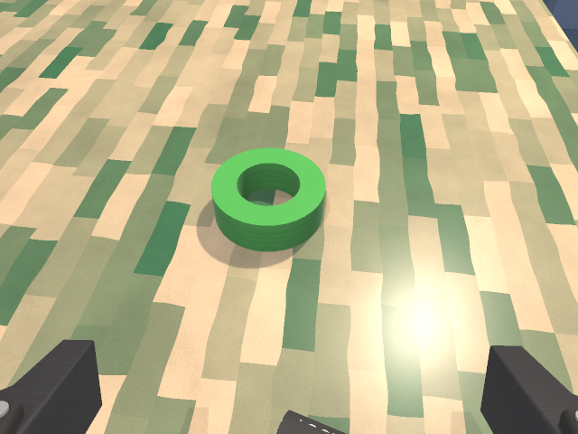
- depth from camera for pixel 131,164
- 26.8 centimeters
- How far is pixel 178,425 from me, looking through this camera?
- 16.7 centimeters
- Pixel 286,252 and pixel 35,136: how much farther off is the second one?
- 6.2 centimeters
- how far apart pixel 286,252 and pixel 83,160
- 13.9 centimeters
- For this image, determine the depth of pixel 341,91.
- 32.6 centimeters
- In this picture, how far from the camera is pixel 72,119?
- 29.8 centimeters
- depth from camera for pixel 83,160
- 27.0 centimeters
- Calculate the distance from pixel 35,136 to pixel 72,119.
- 2.5 centimeters
